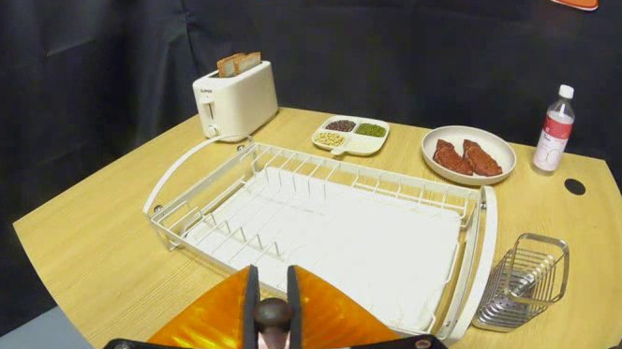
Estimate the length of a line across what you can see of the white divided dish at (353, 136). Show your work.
True span ≈ 16.4 cm
Opposite edges: (312, 135), (388, 135)
Apparent span = 388 − 312 = 76 px
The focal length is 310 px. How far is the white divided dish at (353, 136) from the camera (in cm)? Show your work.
Depth = focal length × true span ÷ apparent span = 310 × 16.4 ÷ 76 = 66.9 cm
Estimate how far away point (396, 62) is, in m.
0.678
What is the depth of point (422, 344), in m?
0.061
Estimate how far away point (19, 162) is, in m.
0.744
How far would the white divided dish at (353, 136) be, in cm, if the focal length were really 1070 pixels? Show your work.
Depth = focal length × true span ÷ apparent span = 1070 × 16.4 ÷ 76 = 230.9 cm
